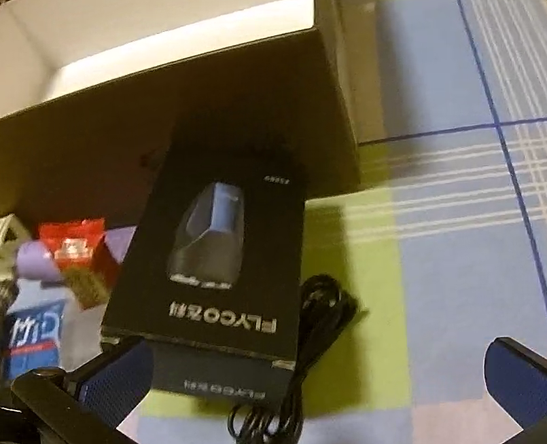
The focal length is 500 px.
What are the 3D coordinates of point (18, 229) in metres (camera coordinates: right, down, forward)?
(-0.186, 0.005, 0.336)

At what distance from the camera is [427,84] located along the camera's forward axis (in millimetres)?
342

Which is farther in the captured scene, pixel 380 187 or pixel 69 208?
pixel 69 208

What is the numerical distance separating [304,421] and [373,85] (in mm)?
238

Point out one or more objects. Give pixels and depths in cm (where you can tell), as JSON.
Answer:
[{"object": "coiled black cable", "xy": [306, 360]}, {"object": "big box", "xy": [130, 75]}, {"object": "black FLYCO box", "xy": [212, 265], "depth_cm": 21.9}, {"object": "checked tablecloth", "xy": [489, 239], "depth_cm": 26.1}]

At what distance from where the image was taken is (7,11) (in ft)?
1.488

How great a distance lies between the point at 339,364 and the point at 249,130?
0.134 meters

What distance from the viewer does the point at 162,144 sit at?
28.6 centimetres

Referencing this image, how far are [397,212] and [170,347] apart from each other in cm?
15.9

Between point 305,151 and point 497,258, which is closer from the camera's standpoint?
point 497,258

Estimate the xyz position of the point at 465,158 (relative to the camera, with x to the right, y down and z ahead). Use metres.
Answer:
(0.118, -0.039, 0.296)

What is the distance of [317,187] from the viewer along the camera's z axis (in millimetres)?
308

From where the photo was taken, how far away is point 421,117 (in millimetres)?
326

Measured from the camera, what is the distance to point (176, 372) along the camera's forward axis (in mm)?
202

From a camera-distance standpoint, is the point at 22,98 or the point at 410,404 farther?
the point at 22,98

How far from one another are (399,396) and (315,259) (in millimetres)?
94

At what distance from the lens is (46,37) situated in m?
0.485

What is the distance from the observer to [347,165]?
0.296 m
